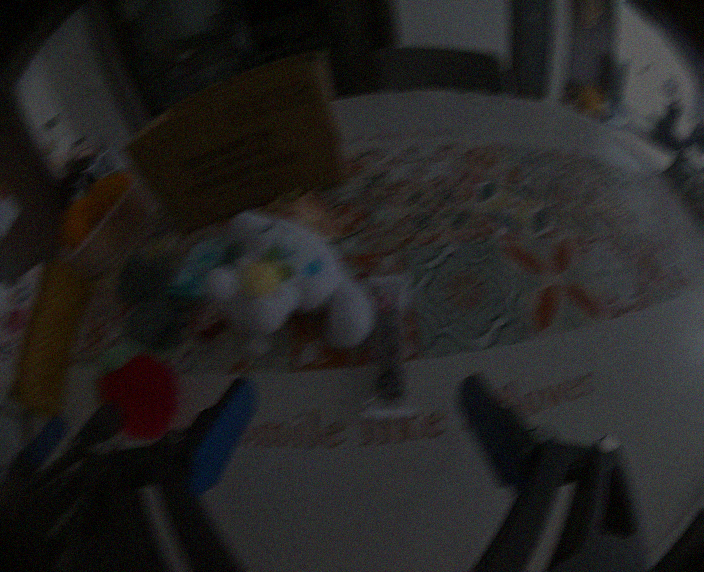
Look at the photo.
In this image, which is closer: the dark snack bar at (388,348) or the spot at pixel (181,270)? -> dark snack bar at (388,348)
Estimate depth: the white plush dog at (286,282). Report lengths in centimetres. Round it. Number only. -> 17
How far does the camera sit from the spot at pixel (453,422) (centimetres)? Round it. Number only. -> 16
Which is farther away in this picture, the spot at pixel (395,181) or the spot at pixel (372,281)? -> spot at pixel (395,181)
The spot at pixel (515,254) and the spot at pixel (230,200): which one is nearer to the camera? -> spot at pixel (515,254)
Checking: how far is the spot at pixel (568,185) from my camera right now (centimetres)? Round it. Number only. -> 25
